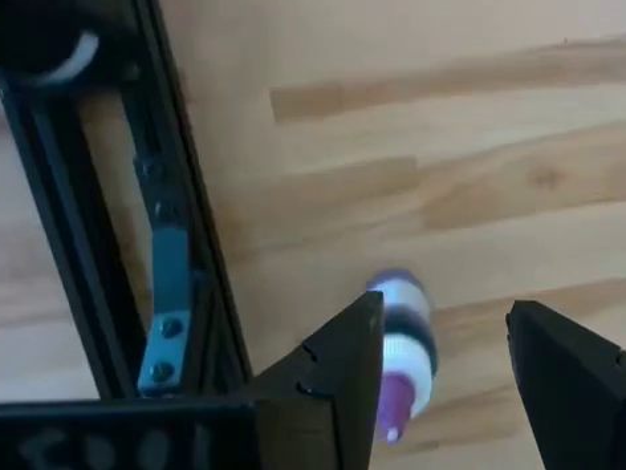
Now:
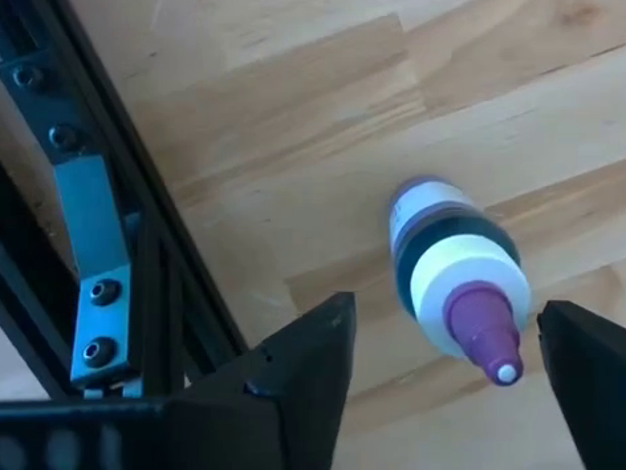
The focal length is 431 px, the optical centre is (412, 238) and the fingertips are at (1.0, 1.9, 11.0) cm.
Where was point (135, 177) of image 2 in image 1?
[204, 243]
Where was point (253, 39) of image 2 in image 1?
[310, 157]
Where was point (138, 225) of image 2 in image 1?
[200, 279]
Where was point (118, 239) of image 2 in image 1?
[186, 289]
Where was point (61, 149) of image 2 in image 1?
[161, 219]
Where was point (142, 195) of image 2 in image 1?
[206, 258]
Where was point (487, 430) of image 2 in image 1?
out of view
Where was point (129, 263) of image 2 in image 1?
[190, 308]
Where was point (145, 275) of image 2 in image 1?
[198, 319]
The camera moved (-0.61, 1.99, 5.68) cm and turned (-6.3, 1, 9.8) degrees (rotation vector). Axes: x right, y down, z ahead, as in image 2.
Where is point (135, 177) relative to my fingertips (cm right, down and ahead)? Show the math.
In image 1: (204, 243)
Lens distortion: small
With the camera's turn undone = (204, 243) rotated by (6.3, -1, -9.8) degrees = (194, 232)
Disparity in x = 194 - 135 = 59 px
Pixels from centre = 194 - 412 = -218 px
Depth = (focal length * move right - pixels from centre * move ahead) / disparity = (431 * (-0.61) - (-218) * 5.68) / 59 = (-262.91 - (-1238.24)) / 59 = 975.33 / 59 = 16.5 cm
Right of the camera = (x - centre x) * depth / focal length = (135 - 412) * 16.5 / 431 = -10.6 cm
Down from the camera = (y - centre y) * depth / focal length = (177 - 238) * 16.5 / 431 = -2.3 cm
From the fingertips = (right, down, depth) - fingertips = (-10.6, -2.3, 16.5) - (1.0, 1.9, 11.0) = (-11.6, -4.2, 5.5) cm
Would closing now pinch that exact spot? no
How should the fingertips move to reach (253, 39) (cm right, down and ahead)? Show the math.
In image 1: (310, 157)
Lens distortion: small
With the camera's turn undone = (310, 157) rotated by (6.3, -1, -9.8) degrees = (283, 126)
Disparity in y = 126 - 39 = 87 px
Pixels from centre = 126 - 238 = -112 px
Depth = (focal length * move down - pixels from centre * move ahead) / disparity = (431 * 1.99 - (-112) * 5.68) / 87 = (857.69 - (-636.16)) / 87 = 1493.85 / 87 = 17.2 cm
Right of the camera = (x - centre x) * depth / focal length = (253 - 412) * 17.2 / 431 = -6.3 cm
Down from the camera = (y - centre y) * depth / focal length = (39 - 238) * 17.2 / 431 = -7.9 cm
From the fingertips = (right, down, depth) - fingertips = (-6.3, -7.9, 17.2) - (1.0, 1.9, 11.0) = (-7.3, -9.8, 6.2) cm
Would closing now pinch that exact spot? no
